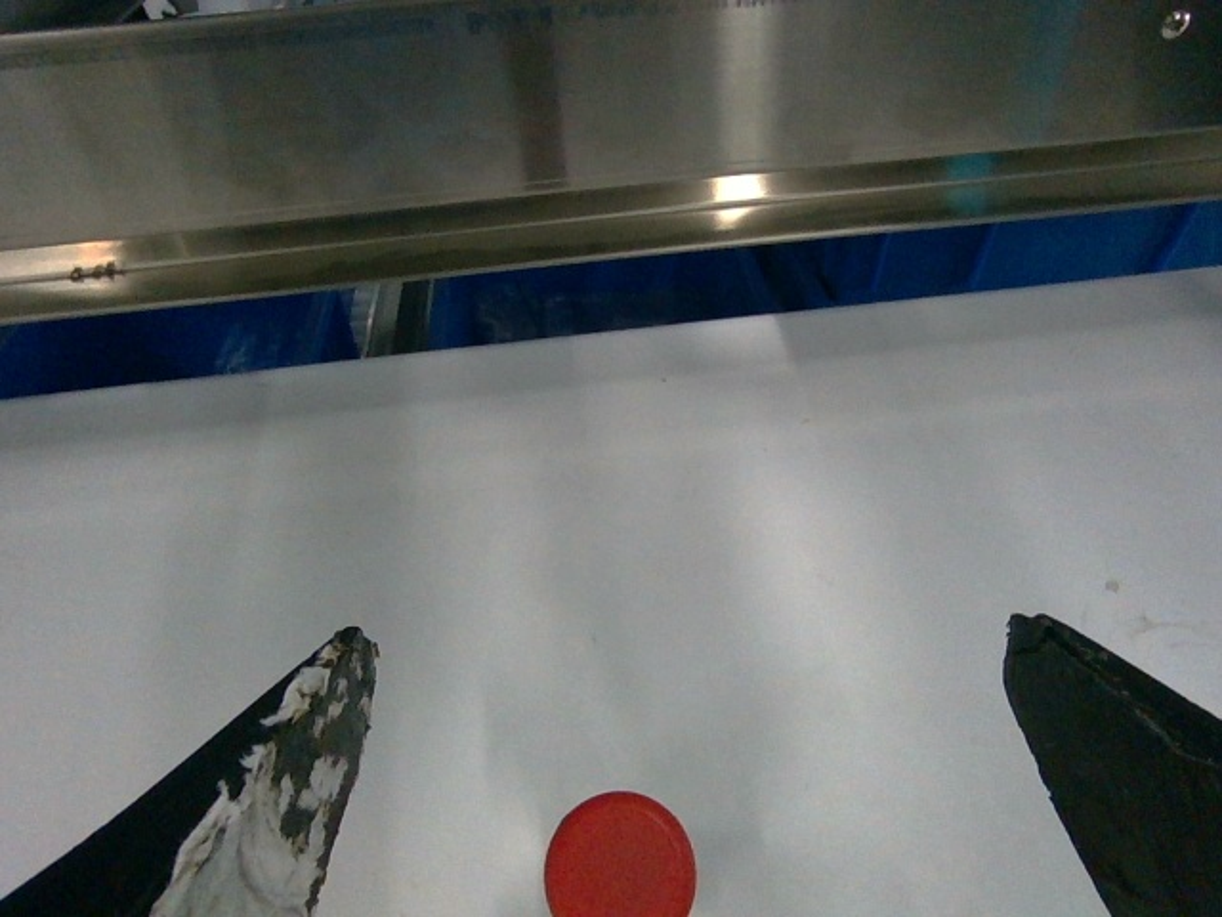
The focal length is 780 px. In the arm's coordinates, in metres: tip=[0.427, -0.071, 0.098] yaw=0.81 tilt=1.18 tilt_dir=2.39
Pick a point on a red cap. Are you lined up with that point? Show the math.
Red cap: pixel (621, 862)
Where the gripper would land if lowered straight down: (676, 839)
Gap right in the picture ≈ -0.014 m
Gap up in the picture ≈ -0.005 m
Picture right, in the arm's axes = (cos(yaw), sin(yaw)) = (cos(0.81), sin(0.81)) = (0.689, 0.724)
Picture up, in the arm's axes = (-sin(yaw), cos(yaw)) = (-0.724, 0.689)
Move = gap right · picture right + gap up · picture up = -0.014 · (0.689, 0.724) + (-0.005) · (-0.724, 0.689) = (-0.006, -0.014) m
Goal = tip + move = (0.427, -0.071) + (-0.006, -0.014) = (0.421, -0.085) m
Length of the move = √((-0.006)² + (-0.014)²) = 0.015 m
Lined up (within 0.02 m)? 0.015 < 0.02, so yes
